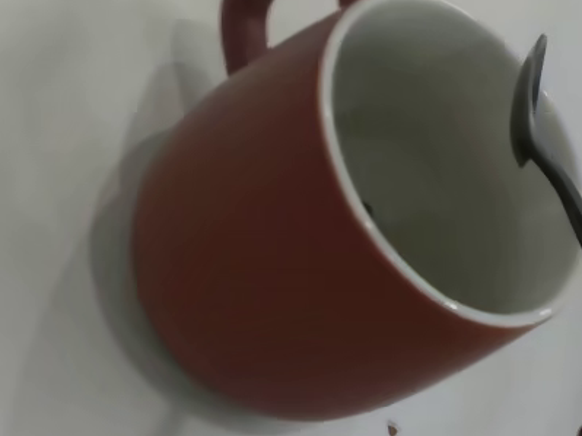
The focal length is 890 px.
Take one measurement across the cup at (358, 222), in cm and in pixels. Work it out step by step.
True size ≈ 11.0 cm
Endpoints: (275, 414), (453, 8)
Apparent size = sqrt((453 - 275)^2 + (414 - 8)^2) = 443 px
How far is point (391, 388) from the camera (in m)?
0.215
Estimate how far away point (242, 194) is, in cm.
19.9
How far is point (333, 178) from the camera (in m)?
0.179
